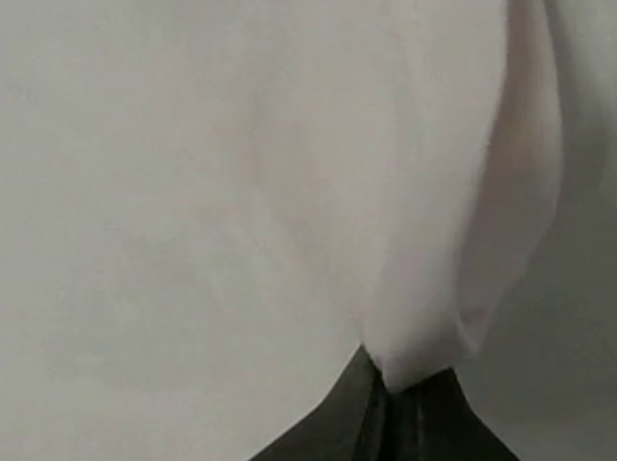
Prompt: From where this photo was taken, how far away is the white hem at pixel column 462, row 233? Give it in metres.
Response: 0.130 meters

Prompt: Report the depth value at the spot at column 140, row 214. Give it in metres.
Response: 0.162 meters

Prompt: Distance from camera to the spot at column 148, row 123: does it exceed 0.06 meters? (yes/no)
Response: yes

